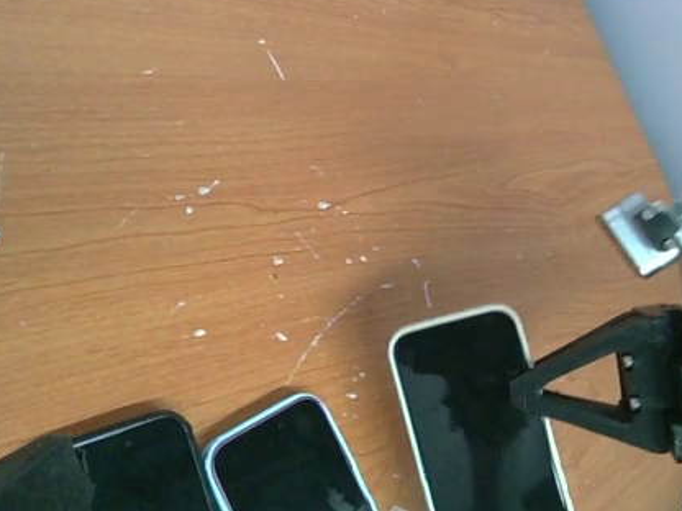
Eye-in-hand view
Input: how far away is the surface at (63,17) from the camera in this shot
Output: 0.37 metres
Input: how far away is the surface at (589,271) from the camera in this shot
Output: 0.57 metres
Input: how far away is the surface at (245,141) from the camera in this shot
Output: 0.41 metres
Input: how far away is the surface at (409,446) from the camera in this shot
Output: 0.39 metres
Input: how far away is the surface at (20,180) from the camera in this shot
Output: 0.32 metres
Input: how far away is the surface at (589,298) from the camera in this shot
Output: 0.55 metres
